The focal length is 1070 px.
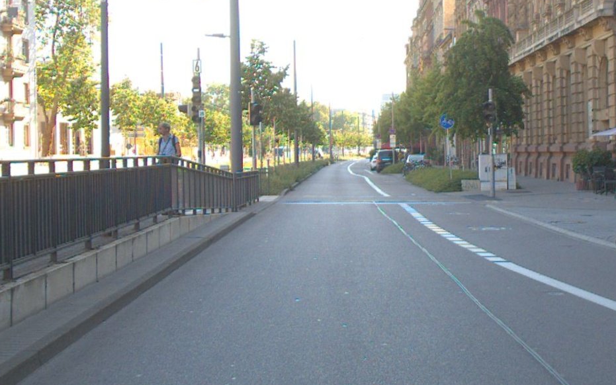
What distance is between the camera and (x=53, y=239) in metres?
10.4

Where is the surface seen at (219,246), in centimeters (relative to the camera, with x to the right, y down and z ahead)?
(-140, 82, 1717)

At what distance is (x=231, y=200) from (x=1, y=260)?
58.8ft

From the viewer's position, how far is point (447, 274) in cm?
1335

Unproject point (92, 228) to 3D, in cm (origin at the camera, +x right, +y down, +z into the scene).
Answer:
(-237, 37, 1198)

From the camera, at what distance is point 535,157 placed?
56.4 m

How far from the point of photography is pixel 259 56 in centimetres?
4644

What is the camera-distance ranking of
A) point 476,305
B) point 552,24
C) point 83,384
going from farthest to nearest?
1. point 552,24
2. point 476,305
3. point 83,384

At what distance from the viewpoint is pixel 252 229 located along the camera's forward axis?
69.6 ft

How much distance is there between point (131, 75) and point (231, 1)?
37790mm

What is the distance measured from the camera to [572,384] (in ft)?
23.4

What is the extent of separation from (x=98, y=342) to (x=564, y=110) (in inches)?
1704

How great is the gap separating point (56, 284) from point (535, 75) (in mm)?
47418

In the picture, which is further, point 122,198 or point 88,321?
point 122,198

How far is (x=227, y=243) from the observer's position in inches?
704

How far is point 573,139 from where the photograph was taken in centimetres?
4682

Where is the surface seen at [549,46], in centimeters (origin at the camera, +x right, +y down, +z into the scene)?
(1145, -660, 4992)

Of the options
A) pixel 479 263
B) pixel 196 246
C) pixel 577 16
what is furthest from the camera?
pixel 577 16

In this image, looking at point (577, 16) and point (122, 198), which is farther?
point (577, 16)

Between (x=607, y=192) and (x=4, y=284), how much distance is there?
28189 millimetres

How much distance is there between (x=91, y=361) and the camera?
25.9 ft

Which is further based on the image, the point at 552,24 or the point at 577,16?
the point at 552,24

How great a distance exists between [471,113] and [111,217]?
32.8 m
